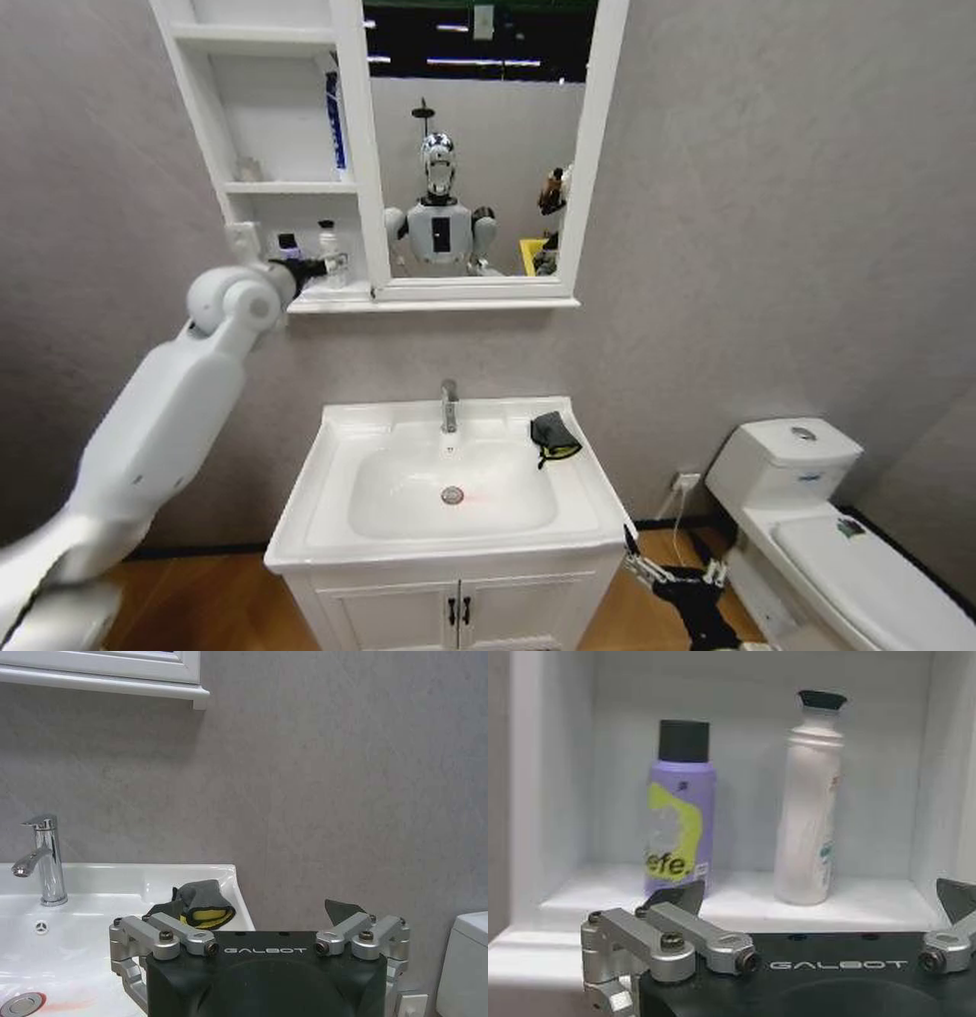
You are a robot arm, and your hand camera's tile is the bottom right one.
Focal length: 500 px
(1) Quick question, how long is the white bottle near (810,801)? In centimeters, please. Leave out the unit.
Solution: 14.6
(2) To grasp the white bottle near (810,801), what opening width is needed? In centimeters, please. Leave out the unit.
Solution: 3.8
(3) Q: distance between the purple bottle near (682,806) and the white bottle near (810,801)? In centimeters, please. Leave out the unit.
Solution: 8.5
